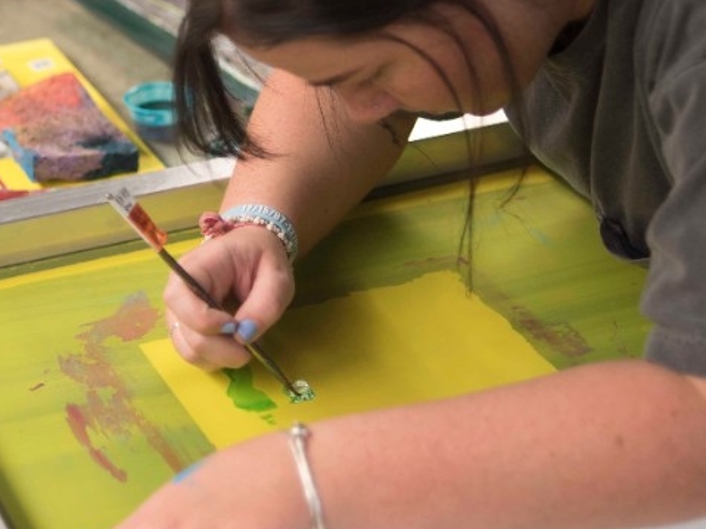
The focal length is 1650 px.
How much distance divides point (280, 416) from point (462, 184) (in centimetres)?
38

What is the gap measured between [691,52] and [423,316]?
38 cm

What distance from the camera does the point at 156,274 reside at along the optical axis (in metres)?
1.26

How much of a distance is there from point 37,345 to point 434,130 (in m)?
0.44

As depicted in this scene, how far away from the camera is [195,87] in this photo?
3.82ft

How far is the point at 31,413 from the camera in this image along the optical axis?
109 centimetres

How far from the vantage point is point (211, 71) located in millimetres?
1144

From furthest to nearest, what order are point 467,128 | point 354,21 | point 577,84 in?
point 467,128 > point 577,84 > point 354,21

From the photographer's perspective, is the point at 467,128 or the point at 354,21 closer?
the point at 354,21

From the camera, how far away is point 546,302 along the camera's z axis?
4.05ft

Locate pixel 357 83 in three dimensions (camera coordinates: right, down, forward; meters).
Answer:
(0.00, -0.11, 0.99)

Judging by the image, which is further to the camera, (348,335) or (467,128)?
(467,128)

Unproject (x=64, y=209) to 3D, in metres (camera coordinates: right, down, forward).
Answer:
(-0.22, -0.04, 1.27)

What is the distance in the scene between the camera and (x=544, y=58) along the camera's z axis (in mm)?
1050

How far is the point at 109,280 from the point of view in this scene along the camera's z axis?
4.11 feet

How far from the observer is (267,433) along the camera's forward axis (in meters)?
0.99

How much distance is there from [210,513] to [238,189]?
1.35ft

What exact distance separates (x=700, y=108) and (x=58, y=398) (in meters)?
0.48

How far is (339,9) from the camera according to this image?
908 millimetres

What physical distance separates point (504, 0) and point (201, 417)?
35 centimetres

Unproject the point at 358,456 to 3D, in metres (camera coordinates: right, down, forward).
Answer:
(0.00, 0.11, 0.93)

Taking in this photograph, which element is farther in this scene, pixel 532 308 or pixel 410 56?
pixel 532 308

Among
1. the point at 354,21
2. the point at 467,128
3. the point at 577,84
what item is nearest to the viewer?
the point at 354,21
